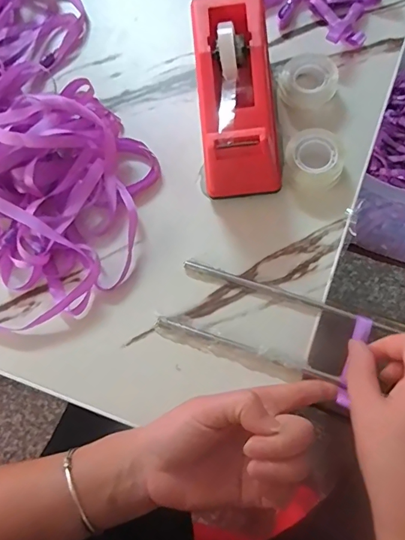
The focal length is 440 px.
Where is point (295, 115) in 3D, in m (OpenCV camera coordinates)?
(0.083, -0.136, 0.387)

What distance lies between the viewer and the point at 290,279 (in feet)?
1.116

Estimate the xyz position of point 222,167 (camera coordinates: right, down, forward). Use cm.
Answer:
(1.6, -7.6, 33.1)

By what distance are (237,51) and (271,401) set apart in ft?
0.843

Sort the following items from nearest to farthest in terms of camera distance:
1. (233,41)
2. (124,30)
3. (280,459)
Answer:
(280,459)
(233,41)
(124,30)

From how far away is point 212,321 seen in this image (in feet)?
1.111

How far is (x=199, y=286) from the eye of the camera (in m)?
0.349

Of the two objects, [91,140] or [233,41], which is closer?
[233,41]

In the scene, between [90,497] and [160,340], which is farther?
[160,340]

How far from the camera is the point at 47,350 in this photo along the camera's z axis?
0.355 m

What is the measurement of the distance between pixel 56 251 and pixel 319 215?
21.8cm

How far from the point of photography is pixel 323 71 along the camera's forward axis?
0.377 m

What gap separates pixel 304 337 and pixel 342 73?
0.247 metres

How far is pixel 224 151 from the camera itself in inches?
12.40

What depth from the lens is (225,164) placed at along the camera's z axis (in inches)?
12.90

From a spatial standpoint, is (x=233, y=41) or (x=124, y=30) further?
(x=124, y=30)

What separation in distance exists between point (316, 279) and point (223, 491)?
164 mm

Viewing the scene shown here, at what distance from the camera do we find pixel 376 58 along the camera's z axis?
396 millimetres

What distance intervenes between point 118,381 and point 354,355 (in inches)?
6.93

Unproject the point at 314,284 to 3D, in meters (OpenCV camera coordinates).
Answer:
(0.087, 0.012, 0.333)

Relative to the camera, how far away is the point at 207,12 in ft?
1.163

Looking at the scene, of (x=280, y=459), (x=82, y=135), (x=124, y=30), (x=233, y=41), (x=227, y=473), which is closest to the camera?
(x=280, y=459)

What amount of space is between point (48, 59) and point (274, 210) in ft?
0.894
